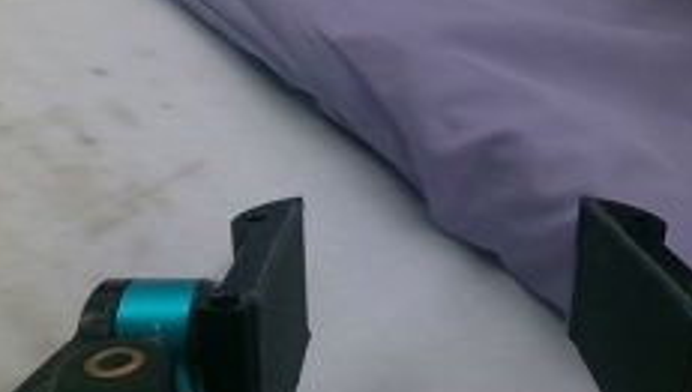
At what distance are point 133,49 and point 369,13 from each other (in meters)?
0.059

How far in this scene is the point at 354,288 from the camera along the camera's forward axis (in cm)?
13.5

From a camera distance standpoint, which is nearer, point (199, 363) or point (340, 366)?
point (199, 363)

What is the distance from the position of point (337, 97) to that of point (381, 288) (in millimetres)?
48

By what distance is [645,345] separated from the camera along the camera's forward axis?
0.079 meters

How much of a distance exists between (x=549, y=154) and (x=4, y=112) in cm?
11.3

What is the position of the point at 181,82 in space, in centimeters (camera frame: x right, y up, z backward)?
(-3.8, 2.7, -15.8)

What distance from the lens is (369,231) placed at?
0.146m

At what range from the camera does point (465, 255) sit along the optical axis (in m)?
0.150

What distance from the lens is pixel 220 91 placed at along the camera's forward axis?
0.160m

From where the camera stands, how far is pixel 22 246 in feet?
0.392

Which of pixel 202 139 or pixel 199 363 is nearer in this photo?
pixel 199 363

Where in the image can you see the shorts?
(588, 82)

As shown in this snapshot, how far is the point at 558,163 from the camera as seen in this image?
139 millimetres

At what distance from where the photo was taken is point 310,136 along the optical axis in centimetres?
15.9

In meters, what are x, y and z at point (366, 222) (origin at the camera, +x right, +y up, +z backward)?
(0.005, -0.006, -0.147)

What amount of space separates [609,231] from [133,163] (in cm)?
9.5

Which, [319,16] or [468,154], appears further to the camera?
[319,16]
